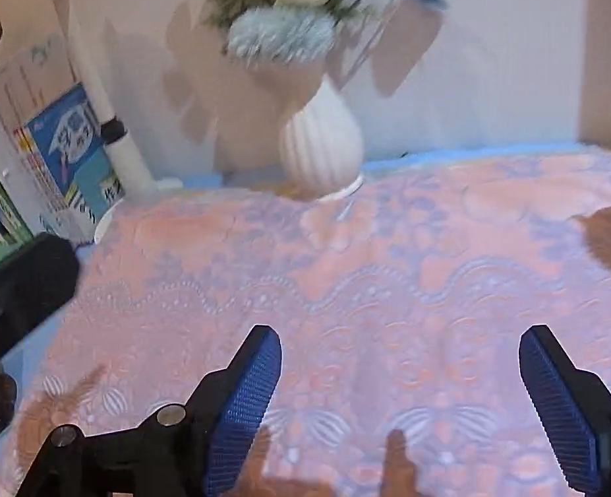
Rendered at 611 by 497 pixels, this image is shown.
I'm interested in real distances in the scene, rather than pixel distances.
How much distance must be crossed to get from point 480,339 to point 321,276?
14.9 cm

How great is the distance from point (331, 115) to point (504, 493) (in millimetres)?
356

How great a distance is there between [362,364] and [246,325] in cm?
11.0

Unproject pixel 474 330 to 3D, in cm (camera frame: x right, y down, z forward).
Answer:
(12.0, 6.1, 27.1)

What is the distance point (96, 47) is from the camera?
0.495 meters

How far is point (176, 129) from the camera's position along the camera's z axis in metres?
0.560

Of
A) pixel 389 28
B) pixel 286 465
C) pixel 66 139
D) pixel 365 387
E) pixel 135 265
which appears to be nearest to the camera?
pixel 286 465

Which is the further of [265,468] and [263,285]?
[263,285]

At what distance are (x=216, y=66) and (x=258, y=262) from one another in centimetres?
26.5

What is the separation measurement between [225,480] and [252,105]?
491mm

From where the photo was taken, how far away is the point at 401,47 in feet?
1.327

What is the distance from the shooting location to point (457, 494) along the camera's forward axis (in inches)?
7.61

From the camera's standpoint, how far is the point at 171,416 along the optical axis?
0.083 m

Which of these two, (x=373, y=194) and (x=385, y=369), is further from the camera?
(x=373, y=194)

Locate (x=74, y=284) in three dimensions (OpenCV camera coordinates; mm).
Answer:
(-65, 10, 100)

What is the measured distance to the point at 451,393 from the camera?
0.796 feet

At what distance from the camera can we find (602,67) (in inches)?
13.29

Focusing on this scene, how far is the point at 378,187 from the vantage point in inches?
16.92

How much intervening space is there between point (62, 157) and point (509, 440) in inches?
23.98

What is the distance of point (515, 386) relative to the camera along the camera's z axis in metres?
0.228

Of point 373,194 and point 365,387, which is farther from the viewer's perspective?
point 373,194

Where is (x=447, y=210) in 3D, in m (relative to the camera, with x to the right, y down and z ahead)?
(0.135, -0.036, 0.371)

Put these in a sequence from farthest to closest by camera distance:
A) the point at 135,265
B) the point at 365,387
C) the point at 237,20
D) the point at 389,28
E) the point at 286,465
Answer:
the point at 135,265 > the point at 389,28 > the point at 237,20 > the point at 365,387 > the point at 286,465
